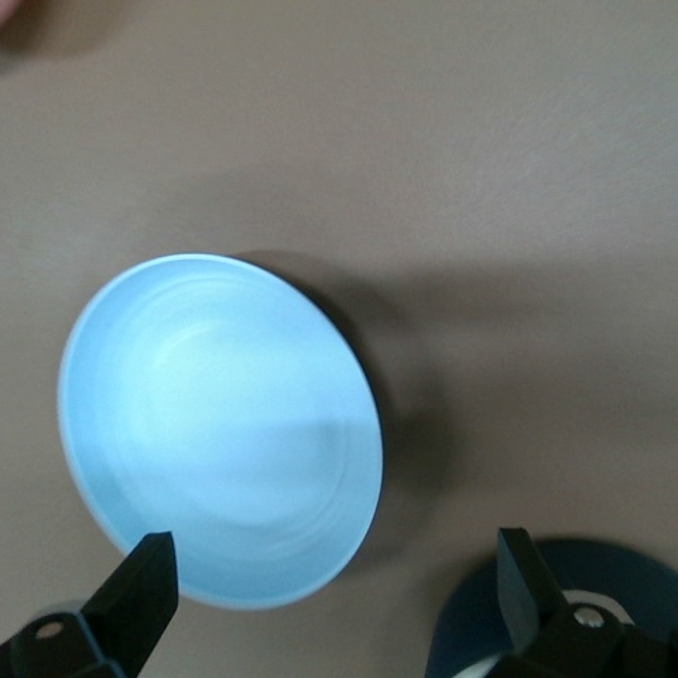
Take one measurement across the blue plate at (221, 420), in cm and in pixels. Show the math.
Real size ~ 19.4 cm
Edge pixels: (75, 325), (366, 530)
Apparent size = sqrt((366 - 75)**2 + (530 - 325)**2) = 356 px
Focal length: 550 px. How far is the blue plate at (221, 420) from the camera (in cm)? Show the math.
Depth = focal length * real size / apparent size = 550 * 19.4 / 356 = 30.0 cm
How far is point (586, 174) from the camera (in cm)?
24.6
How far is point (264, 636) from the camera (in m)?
0.339
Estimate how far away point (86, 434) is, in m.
0.325
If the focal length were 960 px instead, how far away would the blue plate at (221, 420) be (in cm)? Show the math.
Depth = focal length * real size / apparent size = 960 * 19.4 / 356 = 52.3 cm
